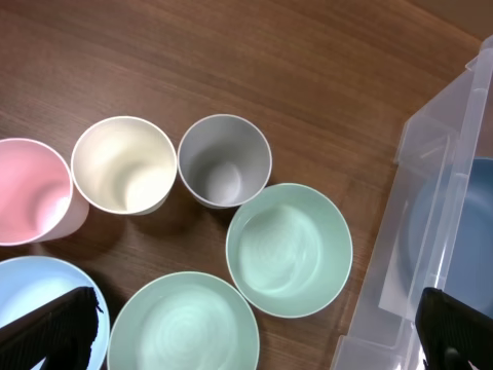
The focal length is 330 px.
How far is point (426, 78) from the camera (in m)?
0.433
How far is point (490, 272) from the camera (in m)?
0.369
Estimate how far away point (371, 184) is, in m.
0.382
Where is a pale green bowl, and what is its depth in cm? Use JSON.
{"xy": [184, 328], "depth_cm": 31.0}
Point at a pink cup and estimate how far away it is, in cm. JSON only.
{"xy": [17, 204], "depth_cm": 28.8}
